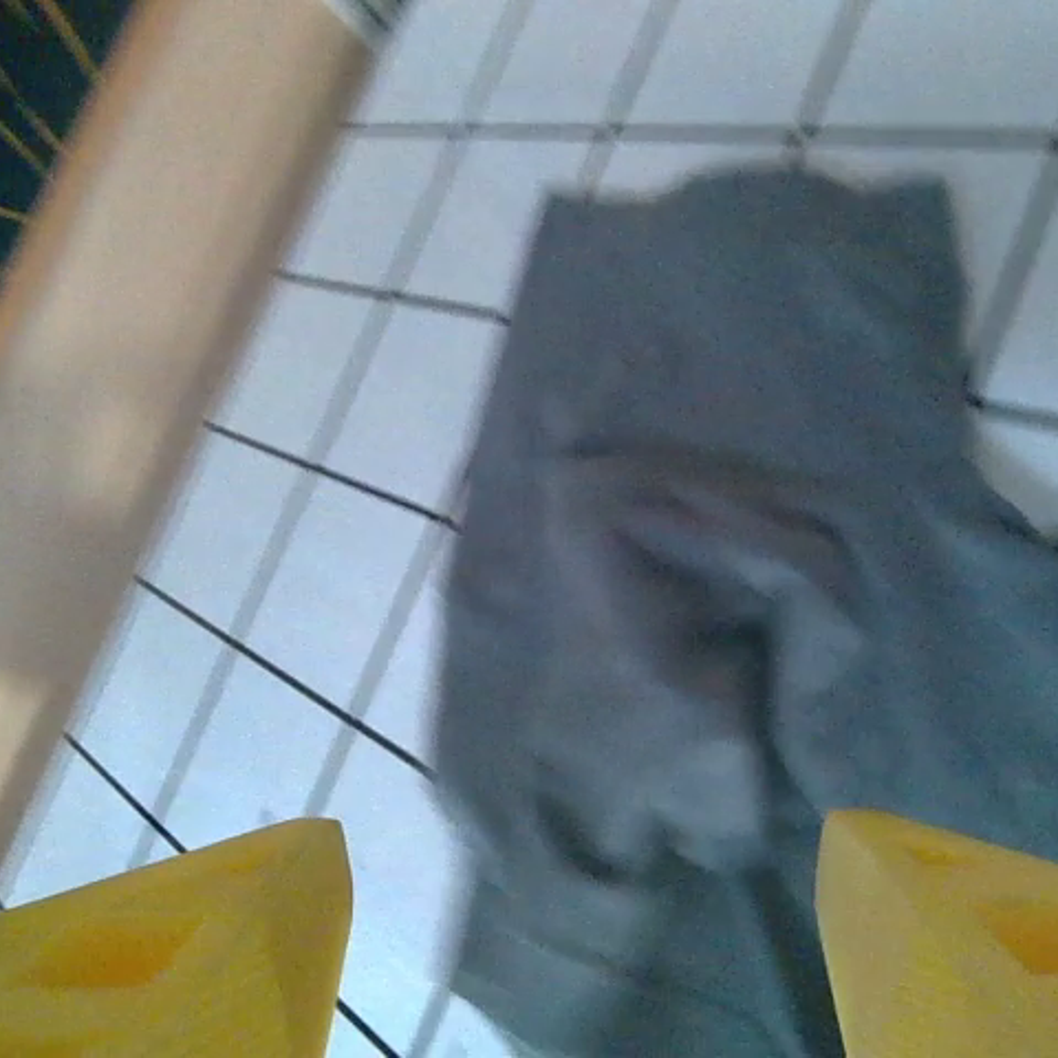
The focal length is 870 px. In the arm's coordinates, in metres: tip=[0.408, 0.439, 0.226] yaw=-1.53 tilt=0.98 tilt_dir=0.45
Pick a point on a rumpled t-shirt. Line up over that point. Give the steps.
Rumpled t-shirt: pixel (741, 552)
Going straight down, the gripper lands at: (937, 884)
Offset right in the image: about -0.046 m
Offset up in the image: about 0.113 m
Image right, in the arm's axes = (cos(yaw), sin(yaw)) = (cos(-1.53), sin(-1.53)) = (0.041, -0.999)
Image up, in the arm's axes = (-sin(yaw), cos(yaw)) = (0.999, 0.041)
Move = offset right * image right + offset up * image up = -0.046 * (0.041, -0.999) + 0.113 * (0.999, 0.041) = (0.111, 0.051) m
New position = tip + move = (0.408, 0.439) + (0.111, 0.051) = (0.519, 0.490) m
Distance to move = sqrt(0.111^2 + 0.051^2) = 0.122 m
Lined up before moving (within 0.02 m)? 0.122 >= 0.02, so no
